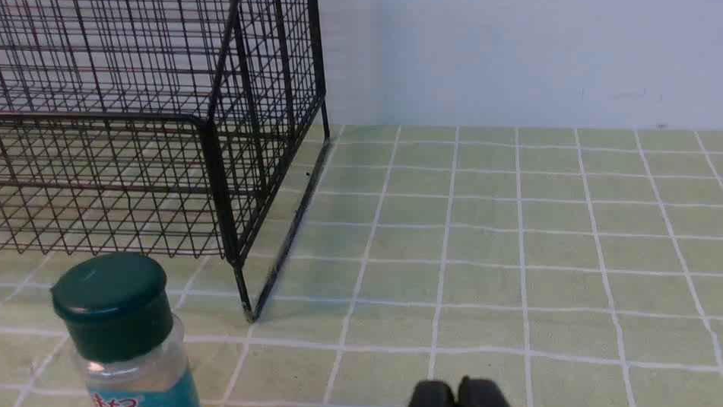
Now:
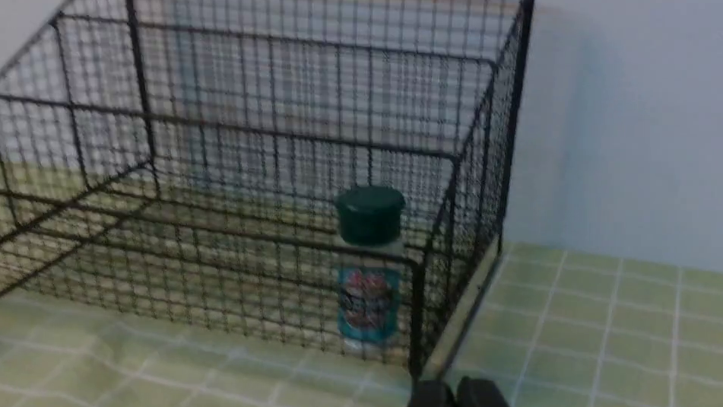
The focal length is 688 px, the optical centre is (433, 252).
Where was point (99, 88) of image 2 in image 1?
out of view
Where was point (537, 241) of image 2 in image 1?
[370, 121]
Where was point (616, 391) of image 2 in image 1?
[466, 255]
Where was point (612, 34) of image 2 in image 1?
out of view
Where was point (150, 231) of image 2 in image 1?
out of view
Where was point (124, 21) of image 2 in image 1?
out of view
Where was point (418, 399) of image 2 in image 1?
on the gripper
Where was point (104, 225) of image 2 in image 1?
out of view
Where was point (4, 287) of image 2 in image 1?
out of view
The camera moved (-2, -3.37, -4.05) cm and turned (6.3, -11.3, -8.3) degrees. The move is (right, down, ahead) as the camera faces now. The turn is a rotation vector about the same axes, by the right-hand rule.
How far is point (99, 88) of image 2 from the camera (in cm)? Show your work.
Match in image 1: out of view, so can't triangulate
Depth ~ 68.7 cm
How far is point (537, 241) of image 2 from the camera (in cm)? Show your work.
Match in image 1: (370, 121)
Lens distortion: small
Corrected for the turn = (370, 121) rotated by (-6.3, 11.3, 8.3) degrees = (520, 200)
Disparity in y = 200 - 241 = -41 px
Pixels from centre = 200 - 252 = -52 px
Depth = (focal length * move down - pixels from centre * move ahead) / disparity = (688 * (-3.37) - (-52) * (-4.05)) / (-41) = (-2318.56 - 210.6) / (-41) = -2529.16 / (-41) = 61.7 cm
